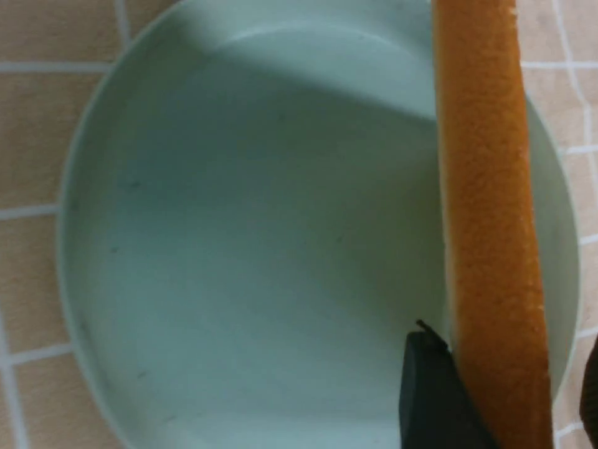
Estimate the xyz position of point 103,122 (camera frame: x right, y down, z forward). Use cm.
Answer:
(-5.3, -2.8, 15.4)

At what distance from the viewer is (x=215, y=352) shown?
165 millimetres

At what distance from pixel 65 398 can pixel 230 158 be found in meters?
0.08

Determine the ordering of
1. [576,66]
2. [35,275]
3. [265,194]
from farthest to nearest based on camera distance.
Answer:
[576,66]
[265,194]
[35,275]

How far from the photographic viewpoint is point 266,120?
18.0cm

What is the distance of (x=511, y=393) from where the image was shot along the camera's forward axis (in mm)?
97

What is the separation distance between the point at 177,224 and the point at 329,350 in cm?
6.4

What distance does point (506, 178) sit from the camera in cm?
10.4

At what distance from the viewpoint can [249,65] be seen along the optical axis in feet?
0.57

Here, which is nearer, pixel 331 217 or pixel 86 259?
pixel 86 259

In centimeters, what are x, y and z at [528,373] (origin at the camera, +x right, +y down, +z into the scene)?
(4.0, 2.6, 9.7)

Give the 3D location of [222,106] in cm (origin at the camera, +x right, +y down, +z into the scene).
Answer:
(-2.3, -3.6, 17.2)

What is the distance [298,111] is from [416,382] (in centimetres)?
11.2

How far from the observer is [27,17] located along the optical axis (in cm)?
14.9

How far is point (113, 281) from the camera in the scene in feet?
0.50

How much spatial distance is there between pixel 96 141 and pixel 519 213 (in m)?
0.11

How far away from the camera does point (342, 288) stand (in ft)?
0.62

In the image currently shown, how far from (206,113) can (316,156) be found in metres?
0.04

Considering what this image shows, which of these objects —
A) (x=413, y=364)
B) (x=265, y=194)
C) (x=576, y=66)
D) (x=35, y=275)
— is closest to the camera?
(x=413, y=364)

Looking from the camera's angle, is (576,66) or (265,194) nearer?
(265,194)

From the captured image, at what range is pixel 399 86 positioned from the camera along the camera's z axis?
20.2 centimetres

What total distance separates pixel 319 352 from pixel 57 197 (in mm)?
91

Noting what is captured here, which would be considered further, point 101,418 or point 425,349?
point 101,418
